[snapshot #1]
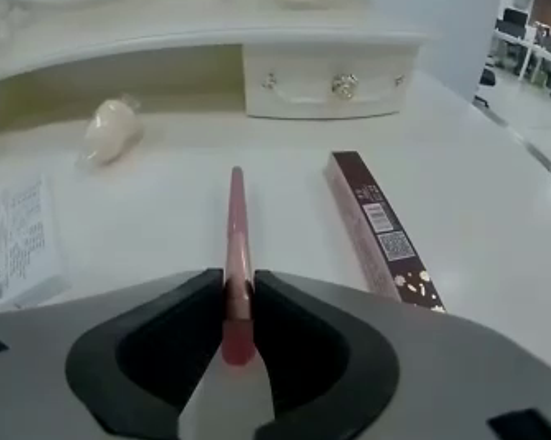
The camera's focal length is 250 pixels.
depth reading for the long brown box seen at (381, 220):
13.0 centimetres
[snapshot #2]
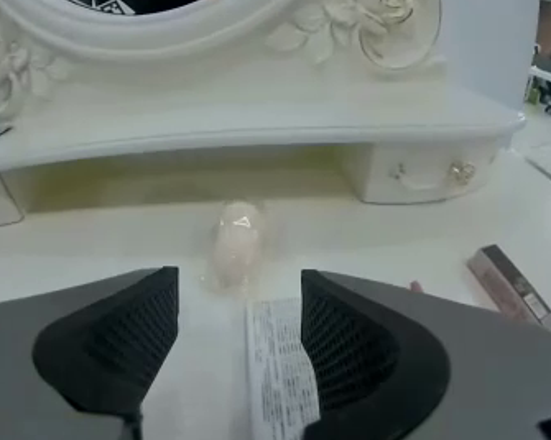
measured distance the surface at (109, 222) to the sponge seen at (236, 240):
15.3 centimetres
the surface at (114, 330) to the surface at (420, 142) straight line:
22.2 centimetres
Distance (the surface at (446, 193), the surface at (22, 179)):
46.5 centimetres
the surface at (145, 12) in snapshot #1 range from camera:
20.6 centimetres
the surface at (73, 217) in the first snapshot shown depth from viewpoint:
14.6 centimetres
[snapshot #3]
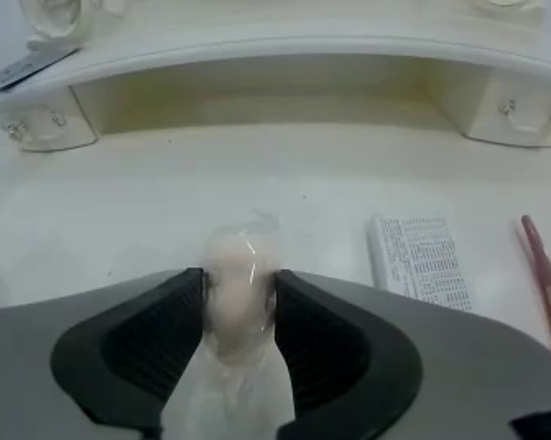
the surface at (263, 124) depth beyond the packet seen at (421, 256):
8.4 centimetres
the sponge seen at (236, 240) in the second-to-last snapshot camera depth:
17.1 centimetres
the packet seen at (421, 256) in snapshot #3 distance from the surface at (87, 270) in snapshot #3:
21.1 centimetres
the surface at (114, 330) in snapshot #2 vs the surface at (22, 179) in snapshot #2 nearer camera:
the surface at (114, 330) in snapshot #2
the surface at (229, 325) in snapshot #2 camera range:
16.5 centimetres
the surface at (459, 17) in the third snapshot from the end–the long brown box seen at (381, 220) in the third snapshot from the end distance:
41.3 centimetres
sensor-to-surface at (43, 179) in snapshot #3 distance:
19.7 centimetres
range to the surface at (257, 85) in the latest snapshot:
26.2 centimetres
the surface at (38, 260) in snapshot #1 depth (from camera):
11.1 centimetres
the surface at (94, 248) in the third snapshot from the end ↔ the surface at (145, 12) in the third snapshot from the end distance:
28.3 centimetres
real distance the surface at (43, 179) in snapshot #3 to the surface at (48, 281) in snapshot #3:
13.2 centimetres
